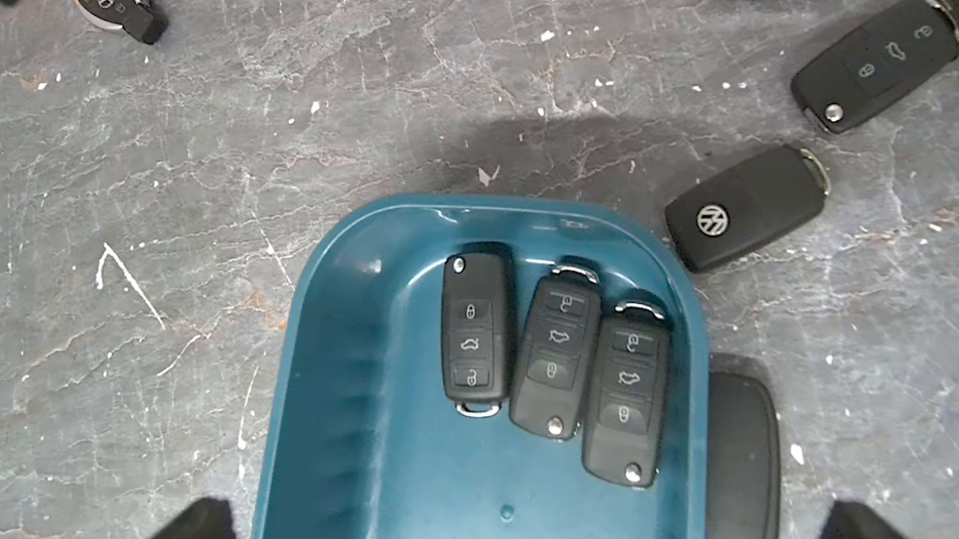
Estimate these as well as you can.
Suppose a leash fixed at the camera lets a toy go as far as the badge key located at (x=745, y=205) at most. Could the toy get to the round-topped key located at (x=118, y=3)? no
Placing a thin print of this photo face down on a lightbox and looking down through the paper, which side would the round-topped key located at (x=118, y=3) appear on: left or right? right
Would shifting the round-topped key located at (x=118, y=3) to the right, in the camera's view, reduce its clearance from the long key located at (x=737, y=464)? yes
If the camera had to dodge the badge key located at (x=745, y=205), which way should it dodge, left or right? left
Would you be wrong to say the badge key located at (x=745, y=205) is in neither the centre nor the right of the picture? yes
